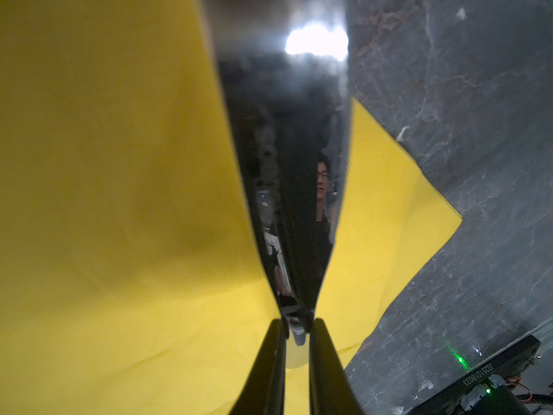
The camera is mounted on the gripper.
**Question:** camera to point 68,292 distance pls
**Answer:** 9.2 cm

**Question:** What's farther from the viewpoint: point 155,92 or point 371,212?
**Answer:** point 371,212

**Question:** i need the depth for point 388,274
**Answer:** 13.8 cm

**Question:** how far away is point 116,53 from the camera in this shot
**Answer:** 6.6 cm

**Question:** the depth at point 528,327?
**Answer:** 26.4 cm

